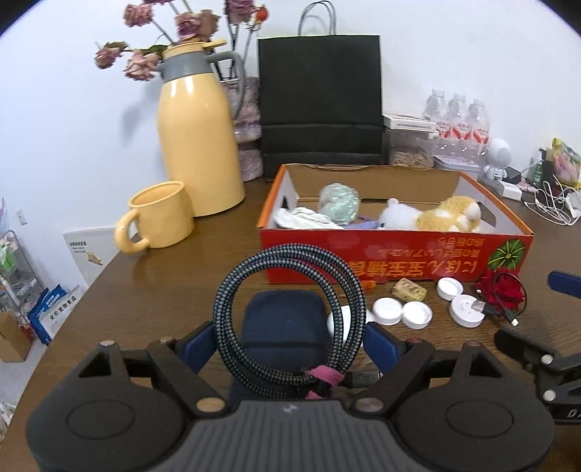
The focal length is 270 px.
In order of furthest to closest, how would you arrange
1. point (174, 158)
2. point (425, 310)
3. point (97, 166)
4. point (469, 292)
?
1. point (97, 166)
2. point (174, 158)
3. point (469, 292)
4. point (425, 310)

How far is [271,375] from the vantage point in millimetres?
136

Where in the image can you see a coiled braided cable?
[290, 312]

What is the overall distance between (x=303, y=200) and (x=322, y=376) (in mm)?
375

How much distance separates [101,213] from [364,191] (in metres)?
0.90

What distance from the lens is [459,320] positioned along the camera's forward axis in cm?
22.6

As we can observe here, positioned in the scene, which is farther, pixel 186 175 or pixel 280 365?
pixel 186 175

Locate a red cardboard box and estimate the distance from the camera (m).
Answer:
(395, 254), 0.258 m

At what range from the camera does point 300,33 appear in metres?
0.46

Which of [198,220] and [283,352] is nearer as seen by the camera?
[283,352]

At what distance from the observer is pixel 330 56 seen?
416 mm

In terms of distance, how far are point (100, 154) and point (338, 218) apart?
2.641ft

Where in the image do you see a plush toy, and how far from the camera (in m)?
[435, 218], 0.263 m

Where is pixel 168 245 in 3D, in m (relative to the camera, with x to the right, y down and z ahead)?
(-0.188, -0.025, 0.385)

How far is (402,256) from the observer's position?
0.26m

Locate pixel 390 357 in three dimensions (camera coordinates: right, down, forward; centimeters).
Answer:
(4.5, 4.3, 11.1)

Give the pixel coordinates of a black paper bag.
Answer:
(319,104)

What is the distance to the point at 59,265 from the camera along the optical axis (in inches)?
38.98

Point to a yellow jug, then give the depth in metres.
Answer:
(199, 138), 0.384 metres

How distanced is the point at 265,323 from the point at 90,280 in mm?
1213

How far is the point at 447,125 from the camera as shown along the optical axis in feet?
1.66

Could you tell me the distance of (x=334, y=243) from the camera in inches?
10.10

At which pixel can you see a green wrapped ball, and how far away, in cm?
(337, 202), 37.3 cm
